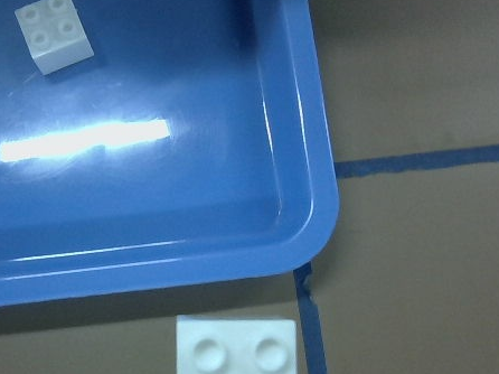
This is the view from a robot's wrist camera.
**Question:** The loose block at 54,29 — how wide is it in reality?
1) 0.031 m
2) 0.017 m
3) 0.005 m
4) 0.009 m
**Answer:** 1

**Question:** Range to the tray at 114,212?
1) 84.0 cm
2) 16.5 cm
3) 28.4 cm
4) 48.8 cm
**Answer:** 3

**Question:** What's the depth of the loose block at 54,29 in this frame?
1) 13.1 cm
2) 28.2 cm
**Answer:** 2

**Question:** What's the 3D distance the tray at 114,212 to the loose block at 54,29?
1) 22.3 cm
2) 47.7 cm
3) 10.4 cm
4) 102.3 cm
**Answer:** 3

